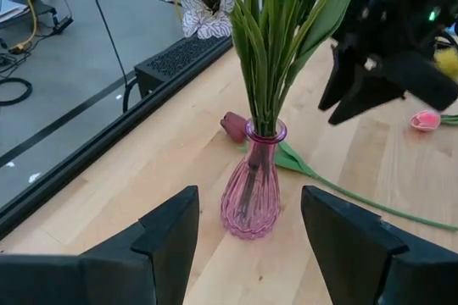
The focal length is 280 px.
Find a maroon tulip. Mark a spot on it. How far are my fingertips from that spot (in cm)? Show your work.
Where the fingertips would meet: at (251, 202), depth ≈ 11.0 cm
Maroon tulip: at (234, 122), depth ≈ 41.3 cm
Forward = object depth - fingertip depth = 41.3 - 11.0 = 30.3 cm
Right of the fingertips ≈ 0.2 cm
Down from the fingertips ≈ -6.8 cm
Straight-line distance = sqrt(forward^2 + right^2 + down^2) = sqrt(30.3^2 + 0.2^2 + (-6.8)^2) = 31.1 cm
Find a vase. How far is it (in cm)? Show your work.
Position in the image: (251, 197)
Edges: (231, 177), (277, 181)
Size in the image = sqrt((277 - 231)^2 + (181 - 177)^2) = 46 px
Physical size ≈ 4.9 cm
Distance = focal length * physical size / size in the image = 280 * 4.9 / 46 = 29.8 cm
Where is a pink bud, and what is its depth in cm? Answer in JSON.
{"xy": [426, 119], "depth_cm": 44.0}
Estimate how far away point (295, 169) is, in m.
0.387
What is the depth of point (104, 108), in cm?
185.5
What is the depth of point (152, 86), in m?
1.088
